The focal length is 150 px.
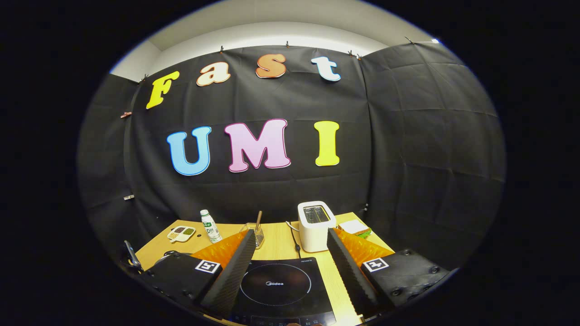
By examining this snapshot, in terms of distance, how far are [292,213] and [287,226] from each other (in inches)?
8.91

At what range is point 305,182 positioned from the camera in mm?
939

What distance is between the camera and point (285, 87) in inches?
33.67

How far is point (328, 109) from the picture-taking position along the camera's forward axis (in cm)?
92.0

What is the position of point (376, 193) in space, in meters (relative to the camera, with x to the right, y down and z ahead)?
(0.673, 0.237, 0.972)

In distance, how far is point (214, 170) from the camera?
0.826 metres

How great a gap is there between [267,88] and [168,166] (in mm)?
917

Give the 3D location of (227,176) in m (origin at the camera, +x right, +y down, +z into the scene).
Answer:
(-0.400, 0.071, 0.848)

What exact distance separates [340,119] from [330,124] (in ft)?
0.316

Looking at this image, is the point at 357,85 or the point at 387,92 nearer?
the point at 387,92

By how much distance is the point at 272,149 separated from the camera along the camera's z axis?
0.880 metres

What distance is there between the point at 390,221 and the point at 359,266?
1095mm

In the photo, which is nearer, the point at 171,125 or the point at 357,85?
the point at 171,125

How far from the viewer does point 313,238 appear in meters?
0.457

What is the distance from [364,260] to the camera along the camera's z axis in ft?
0.231

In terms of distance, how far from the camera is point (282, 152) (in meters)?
0.895

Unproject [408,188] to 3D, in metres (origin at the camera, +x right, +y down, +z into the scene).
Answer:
(0.774, 0.162, 0.708)

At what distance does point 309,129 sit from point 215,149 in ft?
2.049

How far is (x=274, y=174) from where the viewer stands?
0.900 metres

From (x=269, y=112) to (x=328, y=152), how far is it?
49.2 centimetres
